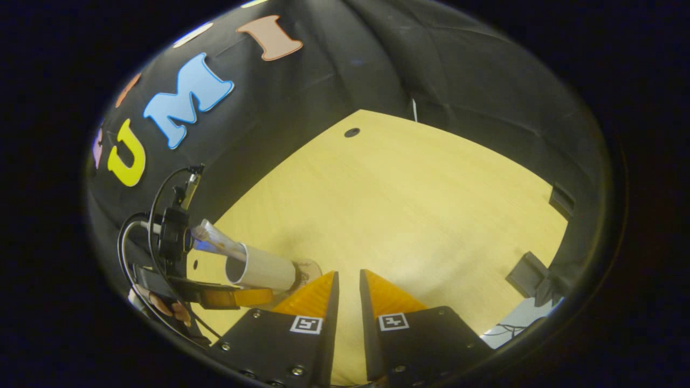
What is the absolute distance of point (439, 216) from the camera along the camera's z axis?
0.857 ft

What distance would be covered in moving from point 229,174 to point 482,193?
0.768m

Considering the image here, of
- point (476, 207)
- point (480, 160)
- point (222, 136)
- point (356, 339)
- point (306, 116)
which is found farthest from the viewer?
point (306, 116)

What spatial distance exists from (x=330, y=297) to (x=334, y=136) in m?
0.600

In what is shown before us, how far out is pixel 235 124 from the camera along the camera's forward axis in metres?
0.463

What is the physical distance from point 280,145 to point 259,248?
17.16 inches

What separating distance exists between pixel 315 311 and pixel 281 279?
0.650ft

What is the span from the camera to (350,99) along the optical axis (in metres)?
0.584

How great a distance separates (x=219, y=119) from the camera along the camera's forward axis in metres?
0.418

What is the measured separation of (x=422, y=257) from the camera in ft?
0.782

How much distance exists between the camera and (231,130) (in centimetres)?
47.0

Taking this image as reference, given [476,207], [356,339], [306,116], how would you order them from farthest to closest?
[306,116] > [476,207] > [356,339]

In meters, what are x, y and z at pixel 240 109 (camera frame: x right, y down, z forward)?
(-0.333, -0.383, 0.432)

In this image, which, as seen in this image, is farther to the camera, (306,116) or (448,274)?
(306,116)

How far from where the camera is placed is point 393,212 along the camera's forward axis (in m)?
0.307

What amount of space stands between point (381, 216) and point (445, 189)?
5.23 inches

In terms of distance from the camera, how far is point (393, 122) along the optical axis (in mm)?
478

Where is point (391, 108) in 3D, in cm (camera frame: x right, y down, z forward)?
(23.8, -54.1, 67.4)

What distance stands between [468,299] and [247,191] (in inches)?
30.98

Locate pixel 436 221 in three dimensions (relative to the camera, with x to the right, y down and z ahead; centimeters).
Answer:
(15.7, 1.9, 25.9)

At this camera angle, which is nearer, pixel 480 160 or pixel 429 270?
pixel 429 270

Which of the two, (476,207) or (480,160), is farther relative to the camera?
(480,160)

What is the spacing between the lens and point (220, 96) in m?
0.351
